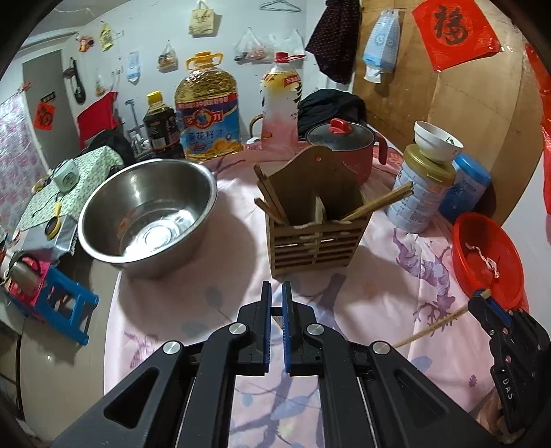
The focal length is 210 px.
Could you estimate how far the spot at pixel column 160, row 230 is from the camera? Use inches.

approximately 15.9 in

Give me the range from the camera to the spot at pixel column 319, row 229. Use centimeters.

approximately 28.0 cm

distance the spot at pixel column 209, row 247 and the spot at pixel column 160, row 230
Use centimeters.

approximately 12.5 cm

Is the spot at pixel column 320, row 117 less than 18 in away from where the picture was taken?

no

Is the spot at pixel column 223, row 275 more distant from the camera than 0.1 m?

yes

